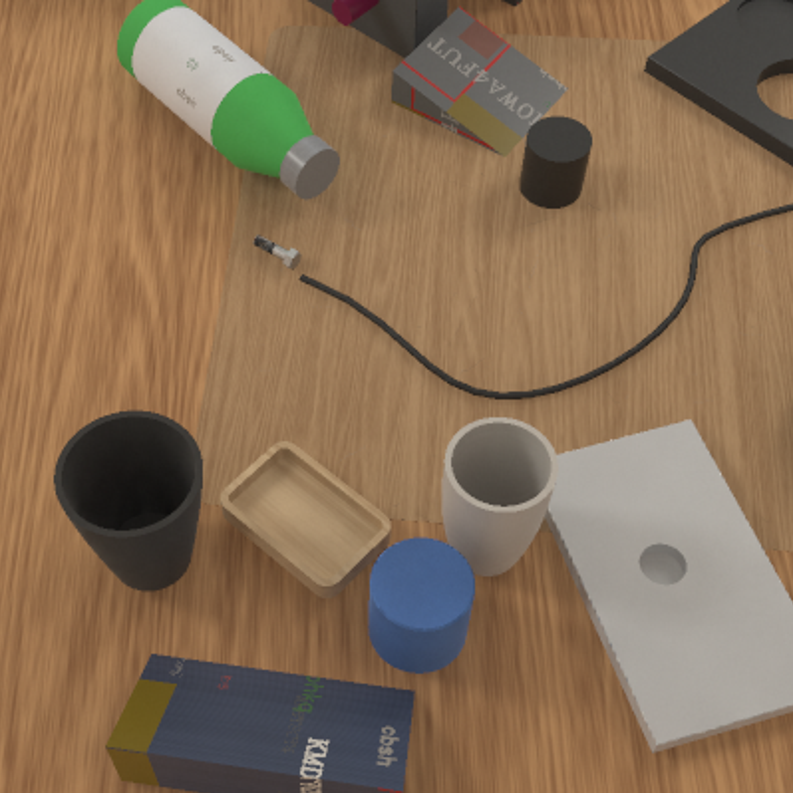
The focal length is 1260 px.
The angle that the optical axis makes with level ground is 54 degrees.
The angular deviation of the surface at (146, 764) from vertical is 0 degrees.
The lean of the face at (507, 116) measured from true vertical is 74 degrees.
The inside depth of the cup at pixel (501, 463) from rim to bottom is 62 millimeters.
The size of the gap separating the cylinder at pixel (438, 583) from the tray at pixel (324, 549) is 15 millimeters.
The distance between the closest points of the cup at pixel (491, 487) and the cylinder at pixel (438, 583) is 8 millimeters.
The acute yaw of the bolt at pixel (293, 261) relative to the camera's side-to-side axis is 34 degrees.
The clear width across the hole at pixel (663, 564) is 20 millimeters.
